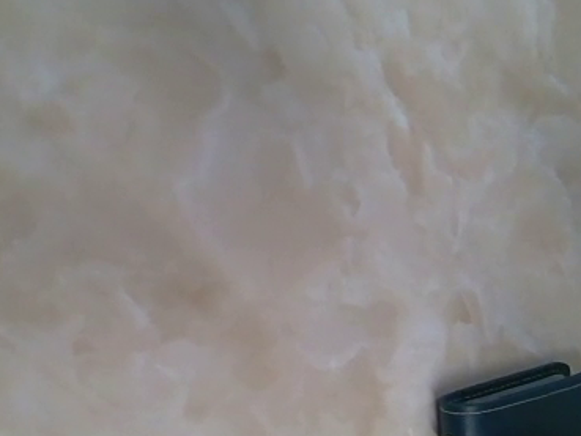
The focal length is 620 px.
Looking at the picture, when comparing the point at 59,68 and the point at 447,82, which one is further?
the point at 447,82

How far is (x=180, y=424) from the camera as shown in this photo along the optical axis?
19.3 centimetres

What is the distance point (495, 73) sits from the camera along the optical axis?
10.55 inches

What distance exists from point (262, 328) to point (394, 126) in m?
0.09

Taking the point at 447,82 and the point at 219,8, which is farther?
the point at 447,82

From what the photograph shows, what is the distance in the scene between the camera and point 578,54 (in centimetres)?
29.2

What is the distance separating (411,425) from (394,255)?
0.216ft

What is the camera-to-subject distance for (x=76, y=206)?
18.1 centimetres

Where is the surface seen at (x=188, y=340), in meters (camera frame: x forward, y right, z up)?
(0.196, -0.033, -0.040)

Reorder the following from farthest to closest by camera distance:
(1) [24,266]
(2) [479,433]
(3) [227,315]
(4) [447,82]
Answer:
(4) [447,82] > (2) [479,433] > (3) [227,315] > (1) [24,266]

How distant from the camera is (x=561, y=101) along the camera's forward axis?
286 millimetres

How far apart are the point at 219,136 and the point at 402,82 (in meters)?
0.08

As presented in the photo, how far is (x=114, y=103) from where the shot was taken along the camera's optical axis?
0.19 m

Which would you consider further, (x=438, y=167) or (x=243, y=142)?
(x=438, y=167)

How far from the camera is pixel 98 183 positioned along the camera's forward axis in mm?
185

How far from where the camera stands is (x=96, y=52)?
7.36 inches

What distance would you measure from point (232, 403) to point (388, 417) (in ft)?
0.21

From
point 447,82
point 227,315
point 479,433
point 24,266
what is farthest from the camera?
point 447,82

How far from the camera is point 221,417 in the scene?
20.0cm

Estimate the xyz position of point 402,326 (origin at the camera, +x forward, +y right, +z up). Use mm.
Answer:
(239, 42, -41)

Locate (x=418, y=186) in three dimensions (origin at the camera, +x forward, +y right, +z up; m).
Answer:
(0.246, 0.047, 0.011)

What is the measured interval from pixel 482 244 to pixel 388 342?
59mm

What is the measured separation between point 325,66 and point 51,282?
0.396 ft
